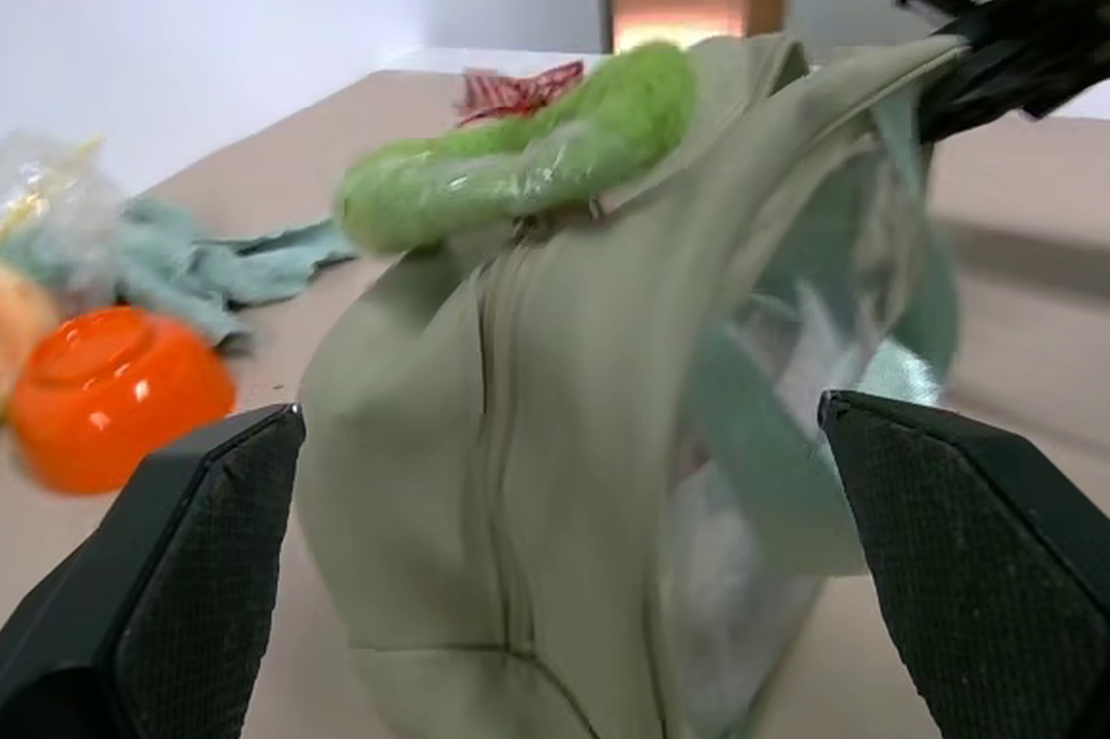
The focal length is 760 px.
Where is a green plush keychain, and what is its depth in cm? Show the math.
Pixel: (414, 192)
Edges: (345, 230), (693, 94)
Span in pixels = sqrt((693 - 345)^2 + (230 - 94)^2) = 374 px
Real span: about 8.1 cm
Depth = focal length * real span / span in pixels = 760 * 8.1 / 374 = 16.5 cm
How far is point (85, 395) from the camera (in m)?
0.350
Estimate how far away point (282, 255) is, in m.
0.472
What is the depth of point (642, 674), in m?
0.148
